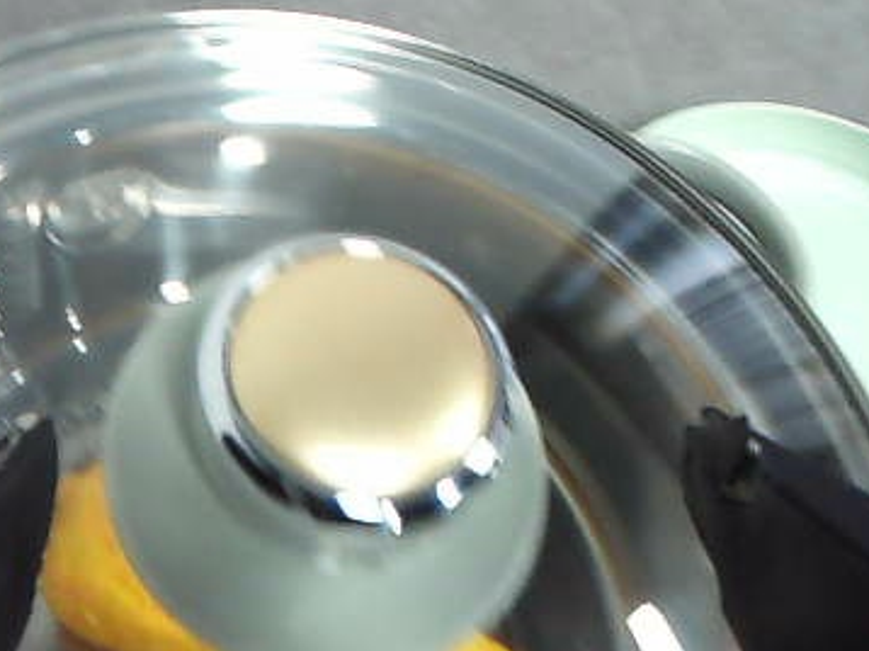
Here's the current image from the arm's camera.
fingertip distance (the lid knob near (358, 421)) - 1.8 centimetres
